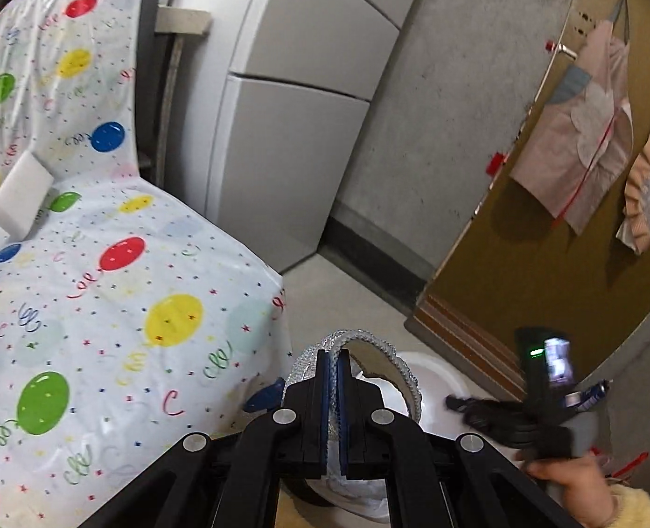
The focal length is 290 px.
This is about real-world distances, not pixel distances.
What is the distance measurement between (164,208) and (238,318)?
0.177 metres

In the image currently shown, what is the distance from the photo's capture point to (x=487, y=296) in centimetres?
84.8

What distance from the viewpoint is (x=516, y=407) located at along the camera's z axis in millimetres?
170

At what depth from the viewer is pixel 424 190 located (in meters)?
0.871

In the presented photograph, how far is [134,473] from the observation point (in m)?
0.107

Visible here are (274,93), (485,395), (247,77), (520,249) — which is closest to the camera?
(247,77)

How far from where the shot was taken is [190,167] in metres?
0.562

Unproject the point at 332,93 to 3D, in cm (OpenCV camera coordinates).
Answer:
(1.6, -41.3, 60.8)

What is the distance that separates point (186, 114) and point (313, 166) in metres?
0.359

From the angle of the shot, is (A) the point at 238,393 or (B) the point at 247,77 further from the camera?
(B) the point at 247,77

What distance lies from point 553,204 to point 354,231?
701 mm

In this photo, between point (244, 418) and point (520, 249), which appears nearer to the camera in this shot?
point (244, 418)

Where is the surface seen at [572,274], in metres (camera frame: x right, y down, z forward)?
(0.758, 0.012, 0.640)

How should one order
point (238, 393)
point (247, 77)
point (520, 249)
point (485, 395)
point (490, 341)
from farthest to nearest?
point (490, 341) → point (485, 395) → point (520, 249) → point (247, 77) → point (238, 393)

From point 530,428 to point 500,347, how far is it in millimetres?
895

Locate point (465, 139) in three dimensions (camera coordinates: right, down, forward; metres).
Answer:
(0.416, -0.382, 0.735)

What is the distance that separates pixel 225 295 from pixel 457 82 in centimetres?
87.0

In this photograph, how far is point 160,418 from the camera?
0.134 m

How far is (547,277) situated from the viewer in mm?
698

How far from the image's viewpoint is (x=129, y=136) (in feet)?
1.033

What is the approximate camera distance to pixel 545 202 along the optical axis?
22.31 inches

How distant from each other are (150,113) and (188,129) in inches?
4.57

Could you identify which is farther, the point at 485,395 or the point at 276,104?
the point at 485,395
